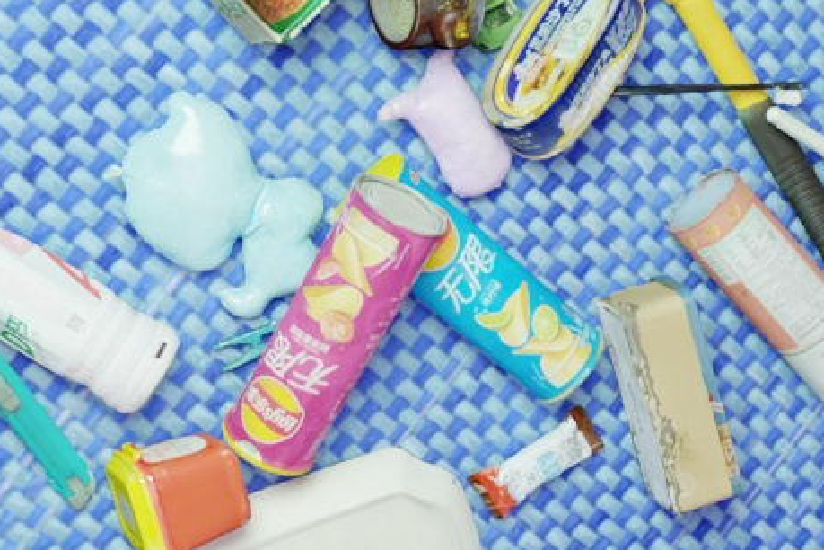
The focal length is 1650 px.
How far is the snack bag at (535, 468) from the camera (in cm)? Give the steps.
Edge pixels: (482, 500), (593, 425)
Physical size across the line of sight ≈ 10.2 cm
Apparent size = √((593 − 482)² + (500 − 425)²) = 134 px
Depth = focal length × physical size / apparent size = 1650 × 10.2 / 134 = 125.6 cm
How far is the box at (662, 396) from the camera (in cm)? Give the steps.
Edge pixels: (638, 285), (700, 509)
Physical size across the line of sight ≈ 17.6 cm
Apparent size = √((700 − 638)² + (509 − 285)²) = 232 px
Depth = focal length × physical size / apparent size = 1650 × 17.6 / 232 = 125.2 cm
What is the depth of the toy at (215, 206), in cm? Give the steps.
Edge pixels: (133, 138), (301, 284)
Physical size across the line of sight ≈ 15.5 cm
Apparent size = √((301 − 133)² + (284 − 138)²) = 223 px
Depth = focal length × physical size / apparent size = 1650 × 15.5 / 223 = 114.7 cm
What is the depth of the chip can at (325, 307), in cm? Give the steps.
Edge pixels: (412, 189), (252, 464)
Physical size across the line of sight ≈ 21.8 cm
Apparent size = √((412 − 252)² + (464 − 189)²) = 318 px
Depth = focal length × physical size / apparent size = 1650 × 21.8 / 318 = 113.1 cm
